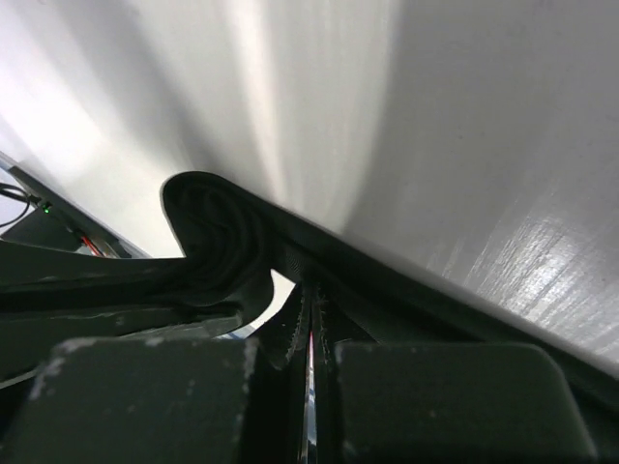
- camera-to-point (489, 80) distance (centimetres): 7.1
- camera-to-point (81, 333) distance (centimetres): 11.4
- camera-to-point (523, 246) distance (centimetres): 9.5
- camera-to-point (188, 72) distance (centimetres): 12.6
